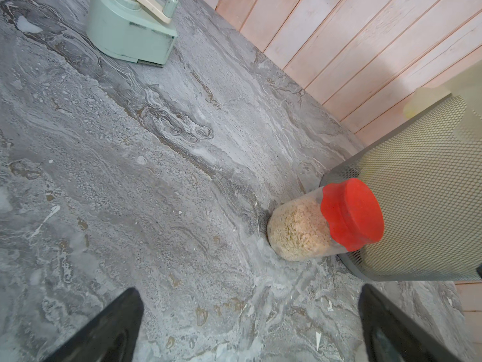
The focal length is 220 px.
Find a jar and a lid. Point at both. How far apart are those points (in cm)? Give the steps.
Jar: pixel (328, 222), depth ~ 21.6 cm
Lid: pixel (350, 206), depth ~ 20.0 cm
Difference in the image plane ~ 2.3 cm
Depth difference = 21.6 - 20.0 = 1.6 cm
Distance = sqrt(difference in the image plane**2 + depth difference**2) = sqrt(2.3**2 + 1.6**2) = 2.8 cm
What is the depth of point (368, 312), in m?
0.084
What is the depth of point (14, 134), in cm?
18.8
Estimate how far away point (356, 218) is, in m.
0.197
